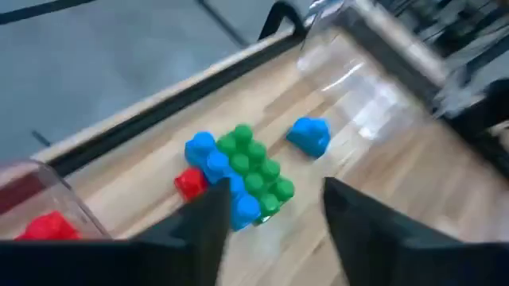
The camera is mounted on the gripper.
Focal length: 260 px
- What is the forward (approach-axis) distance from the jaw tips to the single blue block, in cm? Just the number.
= 27.9
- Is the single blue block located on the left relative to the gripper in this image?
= no
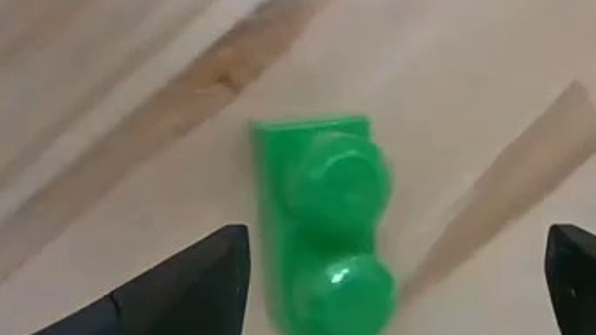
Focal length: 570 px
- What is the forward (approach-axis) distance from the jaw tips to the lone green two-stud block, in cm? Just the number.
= 4.3
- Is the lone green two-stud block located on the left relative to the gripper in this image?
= yes
